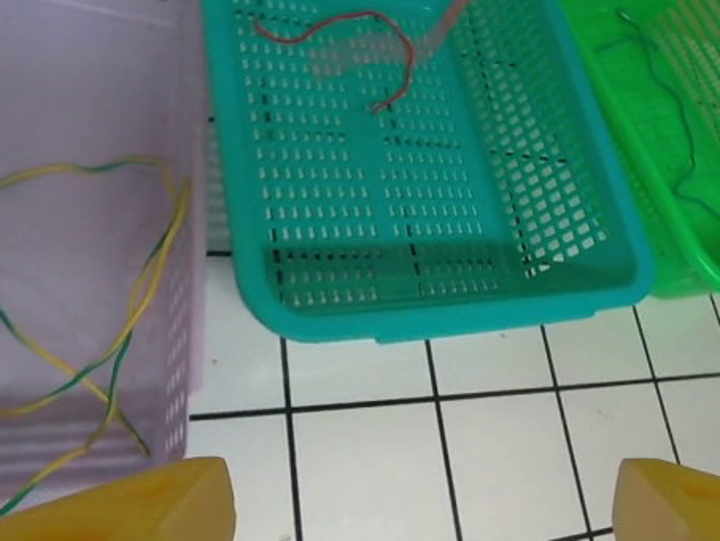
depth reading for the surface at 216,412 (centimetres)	36.6
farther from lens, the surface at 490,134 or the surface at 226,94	surface at 490,134
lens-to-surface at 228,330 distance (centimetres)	38.5
